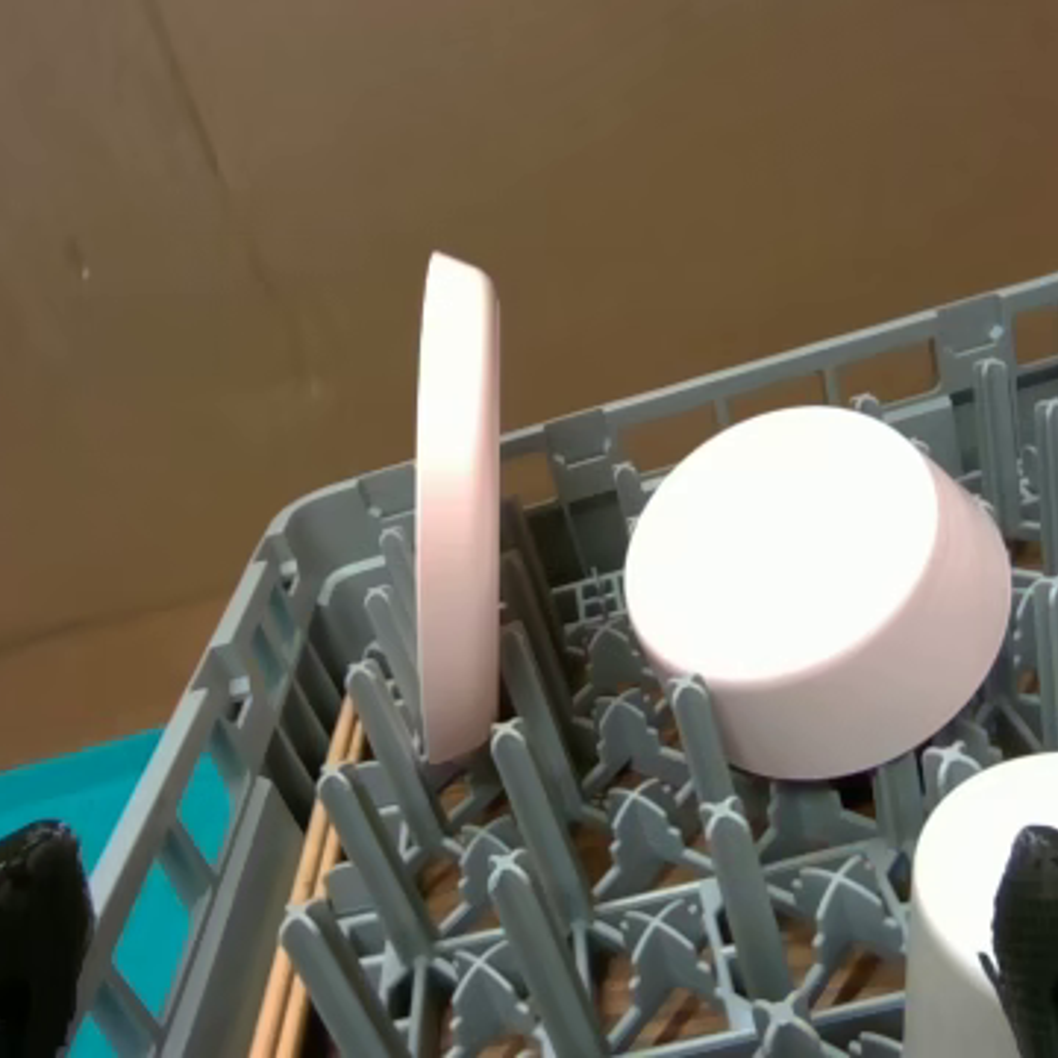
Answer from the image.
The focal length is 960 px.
The pink plate at (459, 383): how wide? Answer in a sentence. The width of the pink plate at (459, 383) is 23 mm.
Looking at this picture, how long is the pink plate at (459, 383)? Answer in a sentence. At full length, the pink plate at (459, 383) measures close to 155 mm.
Please tell me the depth of the pink plate at (459, 383) as seen from the camera. Answer in a sentence. As far as I can tell, the pink plate at (459, 383) is 271 mm from the camera.
